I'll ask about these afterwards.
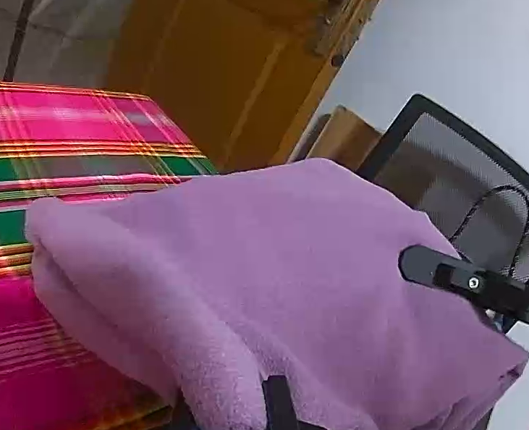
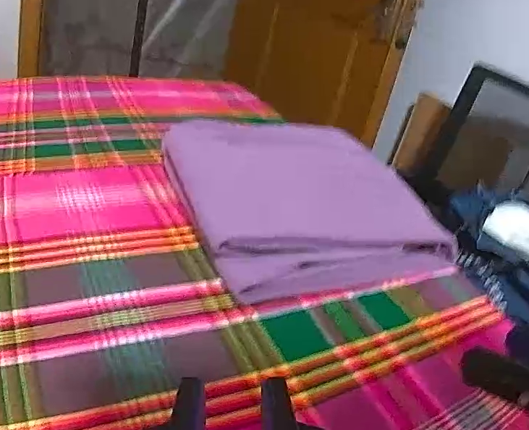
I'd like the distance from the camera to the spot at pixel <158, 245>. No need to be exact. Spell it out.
thirty-one centimetres
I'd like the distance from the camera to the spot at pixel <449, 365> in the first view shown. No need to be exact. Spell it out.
nineteen centimetres
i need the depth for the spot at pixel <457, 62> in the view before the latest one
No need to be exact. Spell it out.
eighty-nine centimetres
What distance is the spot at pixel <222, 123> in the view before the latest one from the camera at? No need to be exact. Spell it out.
one hundred two centimetres
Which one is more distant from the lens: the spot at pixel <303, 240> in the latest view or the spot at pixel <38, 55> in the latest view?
the spot at pixel <38, 55> in the latest view
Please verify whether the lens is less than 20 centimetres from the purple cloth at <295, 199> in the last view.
no
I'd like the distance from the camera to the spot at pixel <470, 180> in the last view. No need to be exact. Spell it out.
eighty-six centimetres
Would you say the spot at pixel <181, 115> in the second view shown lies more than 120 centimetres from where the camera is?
no
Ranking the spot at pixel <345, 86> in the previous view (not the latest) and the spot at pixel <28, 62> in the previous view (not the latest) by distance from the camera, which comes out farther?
the spot at pixel <28, 62> in the previous view (not the latest)
